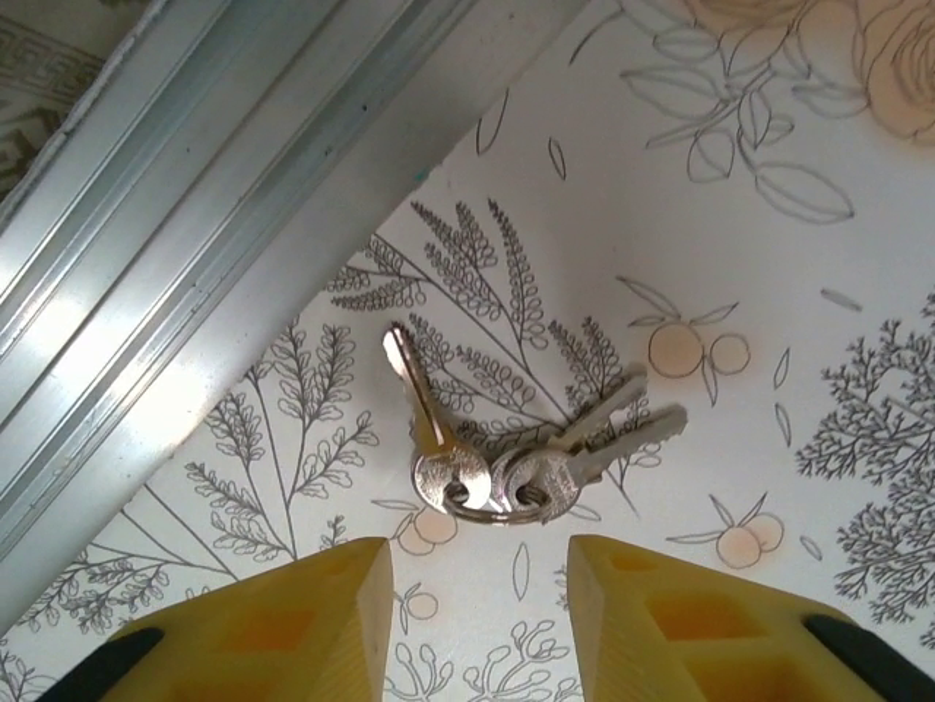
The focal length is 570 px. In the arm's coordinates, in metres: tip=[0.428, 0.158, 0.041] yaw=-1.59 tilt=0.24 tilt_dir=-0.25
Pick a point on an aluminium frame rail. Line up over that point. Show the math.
Aluminium frame rail: at (190, 234)
Spot straight below the gripper: (476, 498)
Offset right in the picture ≈ -0.054 m
Offset up in the picture ≈ 0.053 m
Picture right, in the arm's axes = (cos(yaw), sin(yaw)) = (cos(-1.59), sin(-1.59)) = (-0.019, -1.000)
Picture up, in the arm's axes = (-sin(yaw), cos(yaw)) = (1.000, -0.019)
Move = offset right × picture right + offset up × picture up = -0.054 × (-0.019, -1.000) + 0.053 × (1.000, -0.019) = (0.054, 0.053) m
New position = tip + move = (0.428, 0.158) + (0.054, 0.053) = (0.482, 0.211) m
Length of the move = √(0.054² + 0.053²) = 0.076 m
Lined up before moving (within 0.02 m)? 0.076 ≥ 0.02, so no
